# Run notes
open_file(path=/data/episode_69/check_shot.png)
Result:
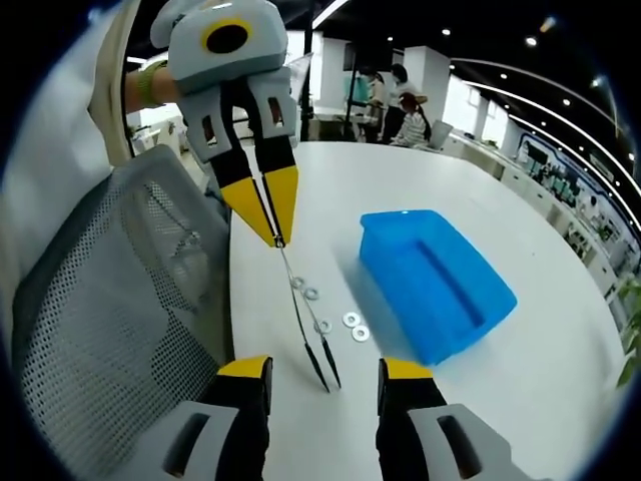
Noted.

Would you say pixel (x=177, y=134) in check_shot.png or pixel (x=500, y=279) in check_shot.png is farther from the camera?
pixel (x=177, y=134) in check_shot.png
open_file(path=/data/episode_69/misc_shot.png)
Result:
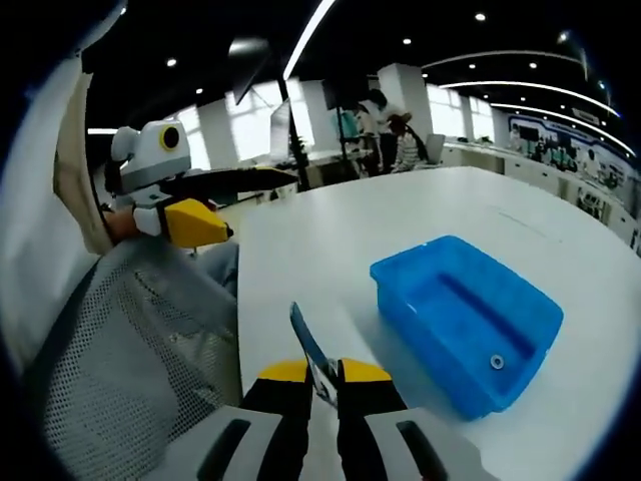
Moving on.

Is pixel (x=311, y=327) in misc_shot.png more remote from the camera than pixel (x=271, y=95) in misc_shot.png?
no
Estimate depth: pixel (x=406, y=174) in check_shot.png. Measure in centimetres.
50.3
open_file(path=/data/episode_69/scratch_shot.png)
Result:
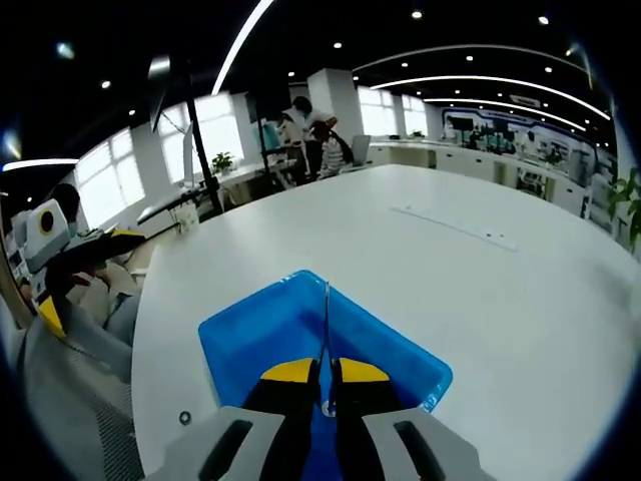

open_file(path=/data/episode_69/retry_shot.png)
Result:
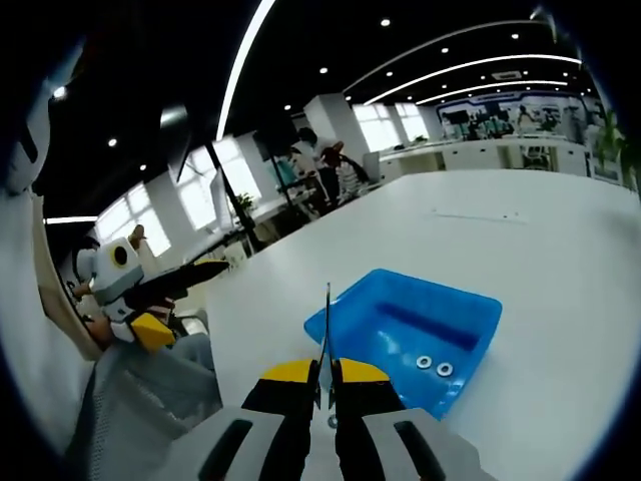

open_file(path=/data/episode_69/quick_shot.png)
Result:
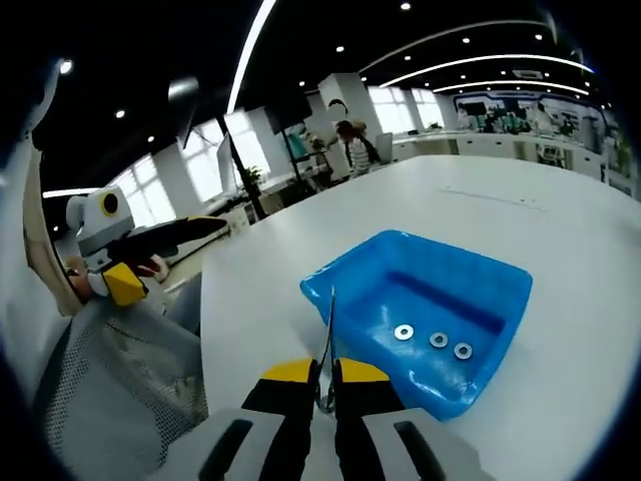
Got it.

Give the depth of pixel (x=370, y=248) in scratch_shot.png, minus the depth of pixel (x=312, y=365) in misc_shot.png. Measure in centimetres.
24.1
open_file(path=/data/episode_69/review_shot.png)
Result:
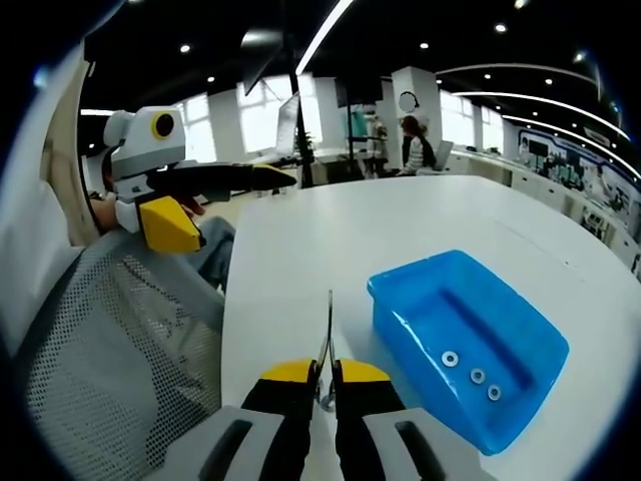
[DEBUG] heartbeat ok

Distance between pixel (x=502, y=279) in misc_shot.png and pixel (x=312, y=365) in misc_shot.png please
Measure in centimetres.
19.3
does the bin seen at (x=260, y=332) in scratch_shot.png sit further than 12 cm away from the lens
yes
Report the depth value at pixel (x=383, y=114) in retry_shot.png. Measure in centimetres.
496.9
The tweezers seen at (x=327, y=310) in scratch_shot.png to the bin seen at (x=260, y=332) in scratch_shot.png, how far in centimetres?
7.2
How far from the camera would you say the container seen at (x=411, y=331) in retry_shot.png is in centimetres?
21.3
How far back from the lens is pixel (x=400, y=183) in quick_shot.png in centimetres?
58.3
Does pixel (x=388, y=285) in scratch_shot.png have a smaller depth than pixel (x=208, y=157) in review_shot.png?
yes
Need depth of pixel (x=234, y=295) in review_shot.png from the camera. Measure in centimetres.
25.3
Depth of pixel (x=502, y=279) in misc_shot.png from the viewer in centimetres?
15.2
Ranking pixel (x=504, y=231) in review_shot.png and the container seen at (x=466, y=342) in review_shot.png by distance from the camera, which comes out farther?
pixel (x=504, y=231) in review_shot.png
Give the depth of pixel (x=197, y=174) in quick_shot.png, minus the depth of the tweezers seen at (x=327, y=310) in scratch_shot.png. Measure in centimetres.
321.2
